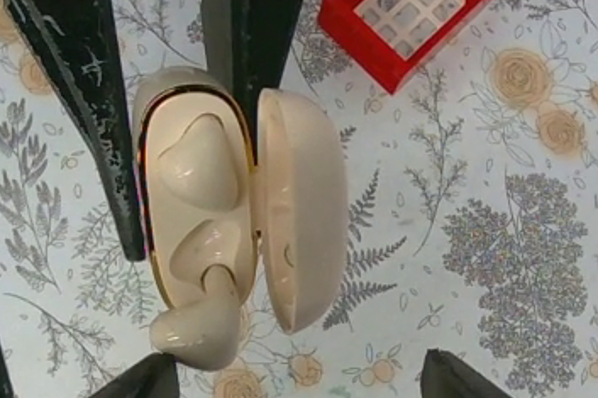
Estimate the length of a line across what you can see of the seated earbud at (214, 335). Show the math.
True span ≈ 1.4 cm
Opposite edges: (187, 305), (235, 357)
Apparent span = √((235 − 187)² + (357 − 305)²) = 71 px
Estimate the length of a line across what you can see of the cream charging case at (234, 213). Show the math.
True span ≈ 4.2 cm
Opposite edges: (144, 222), (347, 203)
Apparent span = √((347 − 144)² + (222 − 203)²) = 204 px
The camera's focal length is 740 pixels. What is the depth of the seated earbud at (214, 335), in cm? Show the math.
Distance from the camera = focal length × true span ÷ apparent span = 740 × 1.4 ÷ 71 = 14.6 cm
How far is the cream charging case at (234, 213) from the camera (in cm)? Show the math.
Distance from the camera = focal length × true span ÷ apparent span = 740 × 4.2 ÷ 204 = 15.2 cm
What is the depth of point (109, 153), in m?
0.160
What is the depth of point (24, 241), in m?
0.405
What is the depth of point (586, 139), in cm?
44.7
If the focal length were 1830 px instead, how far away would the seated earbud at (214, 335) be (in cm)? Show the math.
Distance from the camera = focal length × true span ÷ apparent span = 1830 × 1.4 ÷ 71 = 36.1 cm
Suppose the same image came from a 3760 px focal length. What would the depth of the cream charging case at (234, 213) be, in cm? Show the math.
Distance from the camera = focal length × true span ÷ apparent span = 3760 × 4.2 ÷ 204 = 77.4 cm
